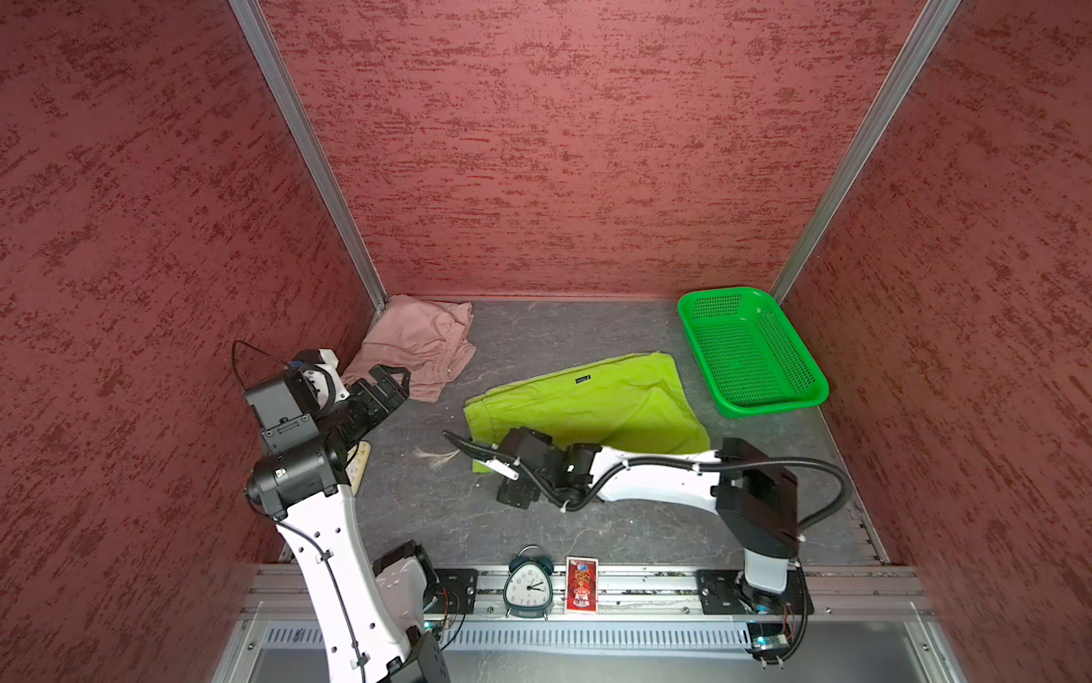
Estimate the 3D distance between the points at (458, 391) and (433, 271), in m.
0.384
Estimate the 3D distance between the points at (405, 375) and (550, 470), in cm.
27.1
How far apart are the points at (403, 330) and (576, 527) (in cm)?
67.1
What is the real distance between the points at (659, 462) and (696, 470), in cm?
6.0
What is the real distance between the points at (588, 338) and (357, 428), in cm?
70.1
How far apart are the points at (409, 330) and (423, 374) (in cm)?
16.3
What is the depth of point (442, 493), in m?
0.874
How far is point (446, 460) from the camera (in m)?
0.913
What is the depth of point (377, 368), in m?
0.590
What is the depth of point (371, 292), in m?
1.217
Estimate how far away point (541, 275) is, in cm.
119.7
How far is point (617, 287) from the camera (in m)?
1.235
